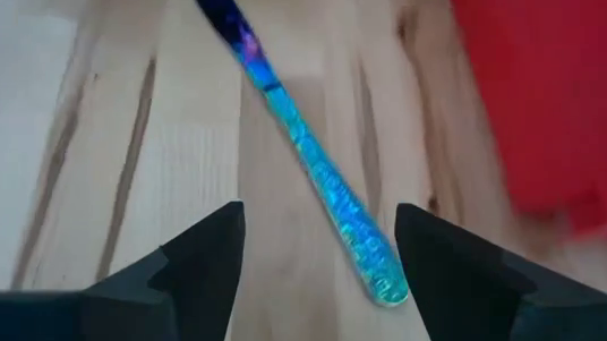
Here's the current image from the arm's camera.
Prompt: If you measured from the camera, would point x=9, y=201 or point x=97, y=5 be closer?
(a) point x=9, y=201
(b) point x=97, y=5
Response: a

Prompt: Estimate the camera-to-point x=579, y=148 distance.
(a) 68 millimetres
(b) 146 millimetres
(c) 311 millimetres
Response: b

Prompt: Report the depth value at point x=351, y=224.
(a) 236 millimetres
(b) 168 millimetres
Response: b

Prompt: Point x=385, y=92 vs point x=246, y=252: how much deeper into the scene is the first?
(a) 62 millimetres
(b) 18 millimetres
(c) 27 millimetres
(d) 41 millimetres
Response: d

